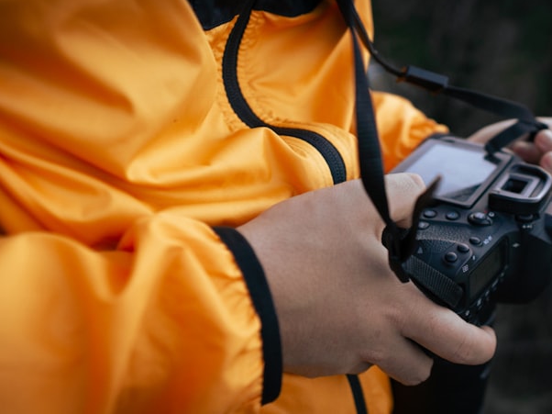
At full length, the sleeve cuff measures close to 89 mm.
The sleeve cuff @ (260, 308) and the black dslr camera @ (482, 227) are 168 mm apart.
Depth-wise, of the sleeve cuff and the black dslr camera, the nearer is the sleeve cuff.
